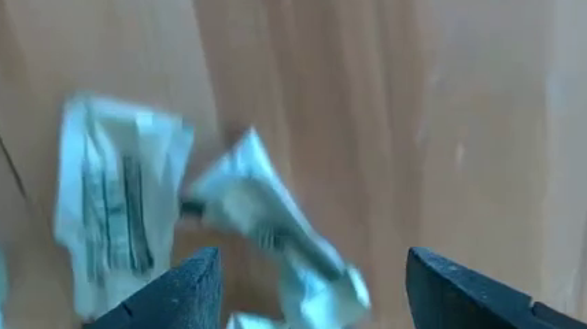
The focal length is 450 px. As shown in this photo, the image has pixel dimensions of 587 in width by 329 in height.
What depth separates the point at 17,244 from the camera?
121 millimetres

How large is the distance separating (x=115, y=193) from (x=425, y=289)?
8.1 cm

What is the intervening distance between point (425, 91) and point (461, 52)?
1.3cm

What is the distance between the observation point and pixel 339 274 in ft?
0.404

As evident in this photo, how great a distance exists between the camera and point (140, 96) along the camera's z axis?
0.113 m

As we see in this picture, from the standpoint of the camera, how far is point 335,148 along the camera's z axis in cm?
12.1

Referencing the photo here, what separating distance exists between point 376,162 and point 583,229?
0.068 meters

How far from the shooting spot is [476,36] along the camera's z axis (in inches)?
4.57

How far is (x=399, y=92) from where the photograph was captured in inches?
4.66

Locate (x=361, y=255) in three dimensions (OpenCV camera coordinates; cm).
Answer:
(2.0, 2.7, 13.1)

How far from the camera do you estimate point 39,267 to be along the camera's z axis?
0.123 m

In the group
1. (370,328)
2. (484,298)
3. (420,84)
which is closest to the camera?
(484,298)

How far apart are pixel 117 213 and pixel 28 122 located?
32 millimetres

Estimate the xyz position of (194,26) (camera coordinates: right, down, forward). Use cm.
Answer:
(-2.4, -3.3, 11.0)

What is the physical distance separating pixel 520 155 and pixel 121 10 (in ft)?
0.366

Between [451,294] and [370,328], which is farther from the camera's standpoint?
[370,328]

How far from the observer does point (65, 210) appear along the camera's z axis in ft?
0.381

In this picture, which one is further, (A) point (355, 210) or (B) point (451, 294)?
(A) point (355, 210)

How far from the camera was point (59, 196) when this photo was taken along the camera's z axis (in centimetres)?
11.5

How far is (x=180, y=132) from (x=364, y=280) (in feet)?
0.225

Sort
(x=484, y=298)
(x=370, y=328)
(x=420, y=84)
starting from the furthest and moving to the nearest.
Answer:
1. (x=370, y=328)
2. (x=420, y=84)
3. (x=484, y=298)

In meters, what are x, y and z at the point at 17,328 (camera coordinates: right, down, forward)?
(-0.083, 0.049, 0.128)

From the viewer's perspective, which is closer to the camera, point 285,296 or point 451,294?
point 451,294
